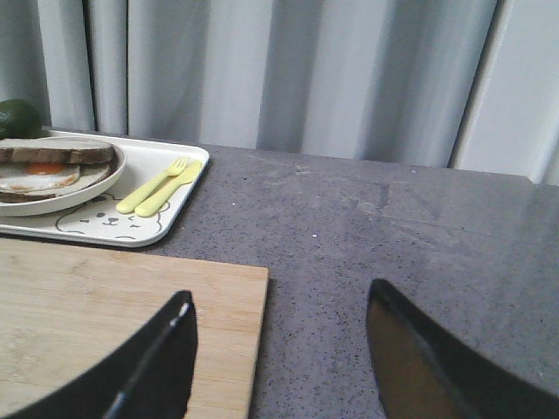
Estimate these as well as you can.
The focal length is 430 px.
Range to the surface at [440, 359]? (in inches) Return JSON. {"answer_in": 3.0}
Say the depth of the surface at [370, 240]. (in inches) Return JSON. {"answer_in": 19.9}
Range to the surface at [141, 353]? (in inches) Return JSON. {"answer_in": 3.2}
